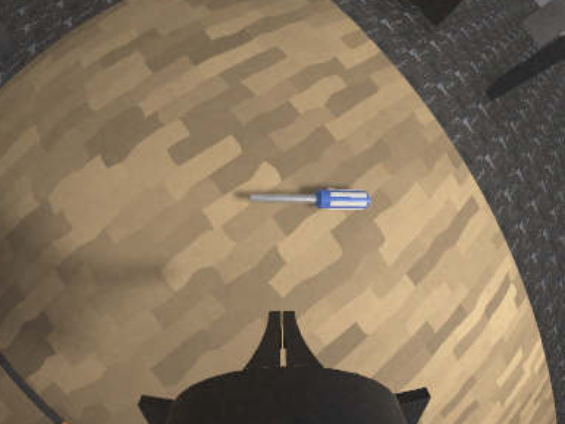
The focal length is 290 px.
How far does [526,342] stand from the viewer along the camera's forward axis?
0.250 meters

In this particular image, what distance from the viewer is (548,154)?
122.7cm

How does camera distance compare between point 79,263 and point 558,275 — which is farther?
point 558,275

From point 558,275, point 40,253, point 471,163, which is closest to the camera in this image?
point 40,253

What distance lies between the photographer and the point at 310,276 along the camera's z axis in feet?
0.690

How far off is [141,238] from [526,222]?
5.275 ft

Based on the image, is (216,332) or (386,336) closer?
(216,332)

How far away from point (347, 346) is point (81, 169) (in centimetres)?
25.5

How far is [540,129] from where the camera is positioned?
1.245 metres

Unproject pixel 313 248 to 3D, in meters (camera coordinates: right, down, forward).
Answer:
(0.023, 0.028, 0.214)

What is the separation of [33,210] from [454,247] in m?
0.377

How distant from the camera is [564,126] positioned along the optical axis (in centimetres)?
136.0

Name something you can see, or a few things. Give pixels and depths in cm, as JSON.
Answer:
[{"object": "screwdriver", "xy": [320, 198], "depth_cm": 20.5}, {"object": "pencil", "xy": [24, 385], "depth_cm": 14.3}]

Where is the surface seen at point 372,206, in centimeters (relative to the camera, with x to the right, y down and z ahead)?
(7.3, -0.5, 22.8)

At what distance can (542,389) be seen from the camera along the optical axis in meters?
0.252

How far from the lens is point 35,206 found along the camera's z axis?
175mm

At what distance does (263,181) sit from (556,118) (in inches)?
95.33

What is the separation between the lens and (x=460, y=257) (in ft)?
0.788
